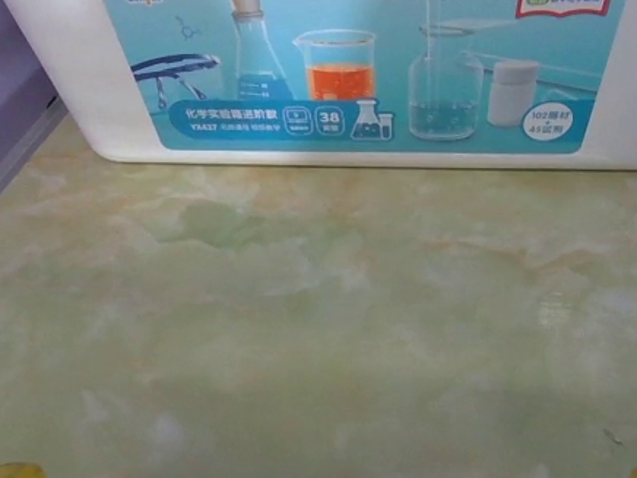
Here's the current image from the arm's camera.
Looking through the camera, the glossy white storage box @ column 371, row 46 is about 0.215 m away.
Weighing the point at column 516, row 146 against the point at column 604, row 411 for camera distance, the nearer is the point at column 604, row 411.
Going straight from the point at column 214, row 471 to the glossy white storage box @ column 371, row 46 covers 0.157 m.
Measured from the camera, the point at column 209, row 449 is 0.176 m away.
